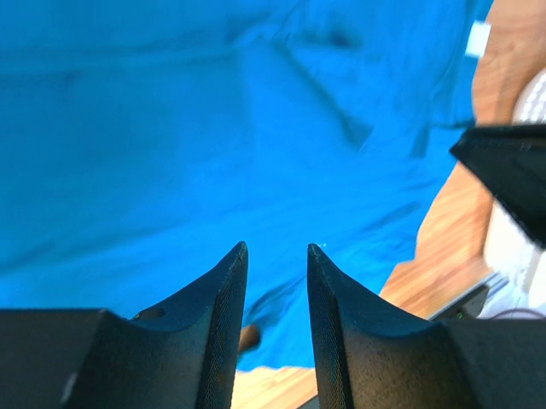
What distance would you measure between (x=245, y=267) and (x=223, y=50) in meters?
0.123

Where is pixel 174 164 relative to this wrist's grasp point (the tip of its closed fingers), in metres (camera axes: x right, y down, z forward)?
(-0.060, -0.045, 0.045)

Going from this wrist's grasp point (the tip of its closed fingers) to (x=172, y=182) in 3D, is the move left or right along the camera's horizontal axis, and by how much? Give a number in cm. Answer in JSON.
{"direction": "left", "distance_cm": 6.2}

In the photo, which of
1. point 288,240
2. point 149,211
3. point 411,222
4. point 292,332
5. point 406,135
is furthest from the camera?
point 411,222

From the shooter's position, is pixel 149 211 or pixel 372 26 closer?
pixel 149 211

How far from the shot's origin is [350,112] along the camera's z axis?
0.250 meters

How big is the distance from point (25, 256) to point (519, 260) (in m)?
0.533

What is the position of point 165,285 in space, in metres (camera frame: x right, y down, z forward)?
(-0.076, 0.053, 0.224)

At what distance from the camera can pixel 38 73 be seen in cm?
14.4

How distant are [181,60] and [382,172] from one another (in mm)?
198

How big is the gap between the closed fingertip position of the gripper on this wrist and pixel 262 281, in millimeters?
130

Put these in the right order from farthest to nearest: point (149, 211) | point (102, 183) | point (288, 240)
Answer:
point (288, 240) → point (149, 211) → point (102, 183)

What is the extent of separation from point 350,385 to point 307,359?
0.324 metres

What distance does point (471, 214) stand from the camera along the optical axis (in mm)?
442

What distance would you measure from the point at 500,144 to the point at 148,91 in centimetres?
21.4

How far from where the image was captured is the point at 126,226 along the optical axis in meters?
0.193

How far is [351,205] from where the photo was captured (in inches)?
11.61

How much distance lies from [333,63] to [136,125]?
13.3 cm

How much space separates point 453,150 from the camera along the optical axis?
21.2 centimetres

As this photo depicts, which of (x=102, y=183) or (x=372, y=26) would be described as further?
(x=372, y=26)

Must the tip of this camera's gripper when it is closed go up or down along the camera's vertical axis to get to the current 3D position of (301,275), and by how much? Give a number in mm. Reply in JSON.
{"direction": "down", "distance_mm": 40}

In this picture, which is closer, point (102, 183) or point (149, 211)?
point (102, 183)

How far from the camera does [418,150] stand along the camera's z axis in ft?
1.024

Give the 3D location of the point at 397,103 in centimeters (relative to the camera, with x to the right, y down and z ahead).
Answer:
(9.8, -8.5, 27.3)

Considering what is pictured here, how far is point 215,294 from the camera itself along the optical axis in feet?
0.289

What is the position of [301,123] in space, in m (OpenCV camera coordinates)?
(0.016, -0.058, 0.231)

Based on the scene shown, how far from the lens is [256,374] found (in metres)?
0.322
